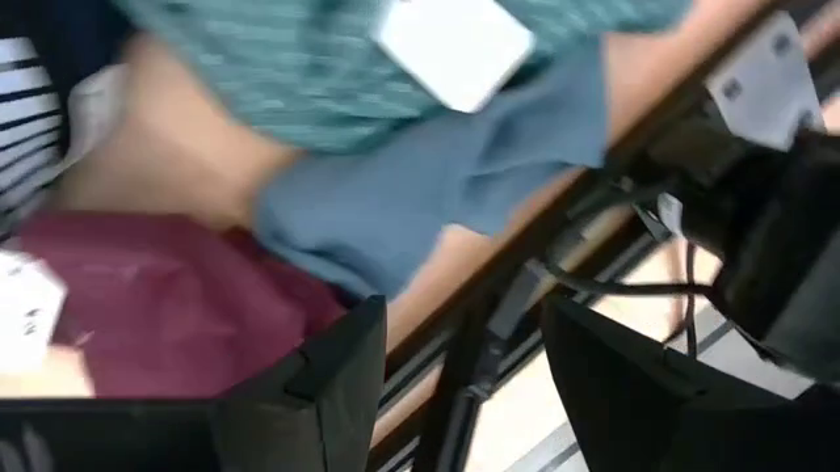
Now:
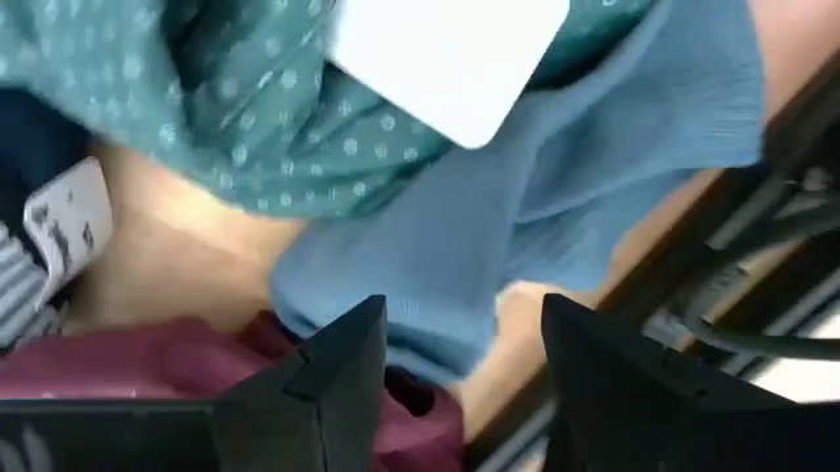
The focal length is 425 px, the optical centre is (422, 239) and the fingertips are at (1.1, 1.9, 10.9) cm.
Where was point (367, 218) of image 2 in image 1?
[359, 155]
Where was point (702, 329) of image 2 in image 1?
[560, 274]
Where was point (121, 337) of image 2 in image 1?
[121, 222]
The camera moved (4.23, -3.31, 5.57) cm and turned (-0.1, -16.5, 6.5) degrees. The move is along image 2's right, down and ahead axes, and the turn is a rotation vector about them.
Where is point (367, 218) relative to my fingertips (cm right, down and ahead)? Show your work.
Same point in image 1: (359, 155)
Lens distortion: small
Corrected for the turn = (359, 155) rotated by (0.1, 16.5, -6.5) degrees = (473, 155)
Disparity in x = 473 - 367 = 106 px
Pixels from centre = 473 - 422 = 51 px
Depth = (focal length × move right - pixels from centre × move ahead) / disparity = (425 × 4.23 - 51 × 5.57) / 106 = (1797.75 - 284.07) / 106 = 1513.68 / 106 = 14.3 cm
Right of the camera = (x - centre x) × depth / focal length = (367 - 422) × 14.3 / 425 = -1.9 cm
Down from the camera = (y - centre y) × depth / focal length = (218 - 239) × 14.3 / 425 = -0.7 cm
From the fingertips = (right, down, depth) - fingertips = (-1.9, -0.7, 14.3) - (1.1, 1.9, 10.9) = (-3.0, -2.6, 3.4) cm
Between the fingers? no
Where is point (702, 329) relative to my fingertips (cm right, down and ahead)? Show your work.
Same point in image 1: (560, 274)
Lens distortion: small
Corrected for the turn = (560, 274) rotated by (0.1, 16.5, -6.5) degrees = (717, 253)
Disparity in y = 253 - 329 = -76 px
Pixels from centre = 253 - 239 = 14 px
Depth = (focal length × move down - pixels from centre × move ahead) / disparity = (425 × (-3.31) - 14 × 5.57) / (-76) = (-1406.75 - 77.98) / (-76) = -1484.73 / (-76) = 19.5 cm
Right of the camera ≈ 13.0 cm
Down from the camera ≈ 4.2 cm
From the fingertips = (right, down, depth) - fingertips = (13.0, 4.2, 19.5) - (1.1, 1.9, 10.9) = (11.9, 2.3, 8.6) cm
Between the fingers? no
